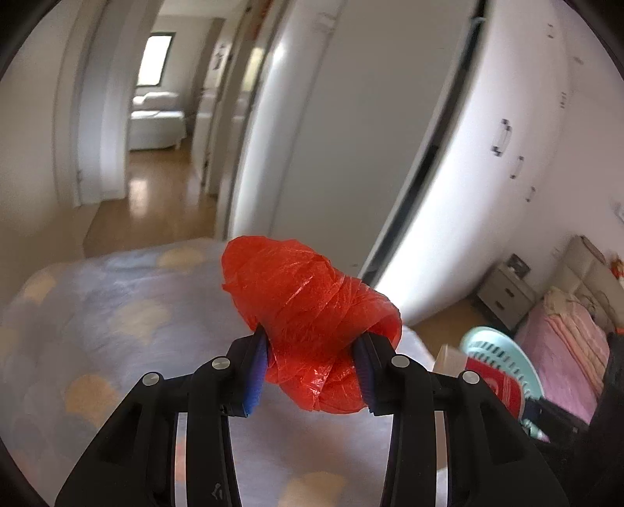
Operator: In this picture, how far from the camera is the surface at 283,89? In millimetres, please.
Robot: 689 millimeters, roughly.
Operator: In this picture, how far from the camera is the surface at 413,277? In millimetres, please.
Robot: 747 millimeters, roughly.
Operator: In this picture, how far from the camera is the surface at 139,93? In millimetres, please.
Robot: 2605 millimeters, roughly.
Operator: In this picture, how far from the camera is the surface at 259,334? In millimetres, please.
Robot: 93 millimeters, roughly.
